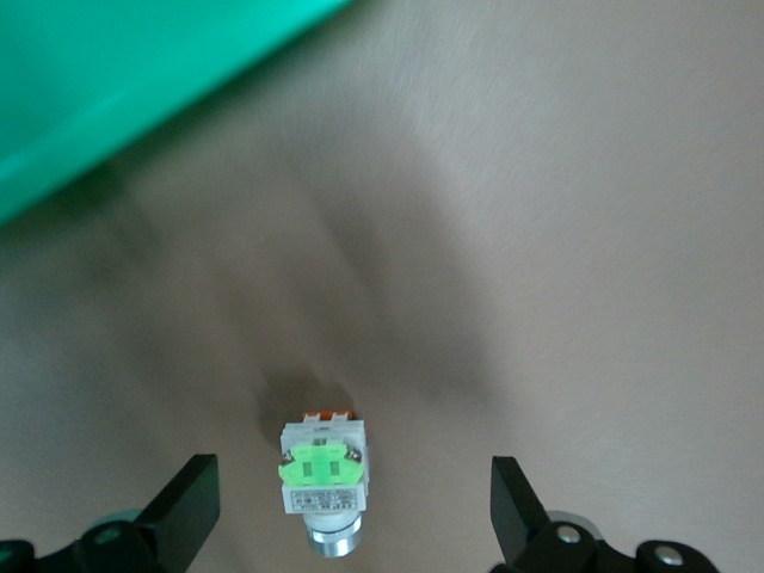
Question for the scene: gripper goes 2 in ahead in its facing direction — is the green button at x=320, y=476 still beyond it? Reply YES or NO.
NO
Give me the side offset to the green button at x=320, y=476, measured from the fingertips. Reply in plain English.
The lateral shift required before the jaws line up with the green button at x=320, y=476 is 1.7 cm left.
